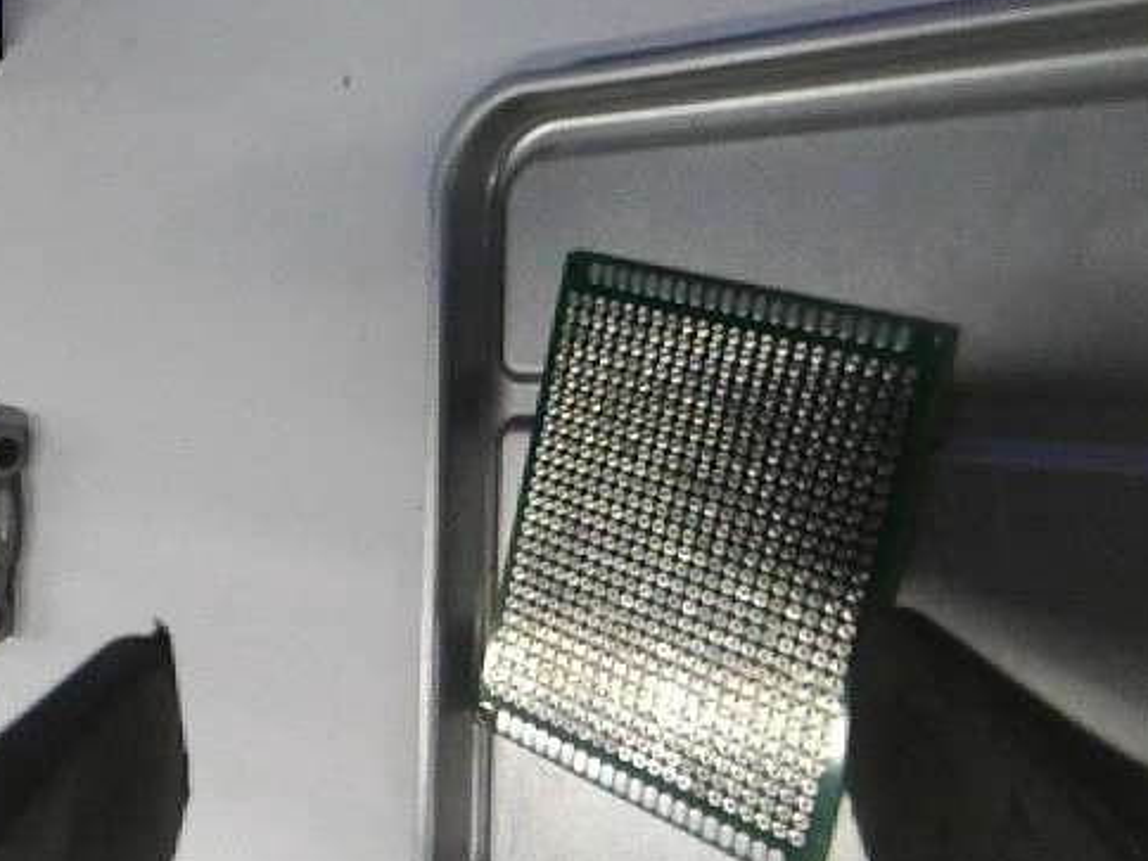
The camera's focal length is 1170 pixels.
Operator: Across the image, toward the circuit board at x=731, y=430, which way does the tray at x=1023, y=169 need to go? Left or right?
(A) right
(B) left
Robot: B
Operator: Is the 3 cm finger gap too small to fit the circuit board at x=731, y=430?
(A) No
(B) Yes
Robot: B
Operator: The circuit board at x=731, y=430 doesn't move. Which direction in the frame, up or down, does the tray at x=1023, y=169 have to travel to reach it?
(A) down
(B) up
Robot: A
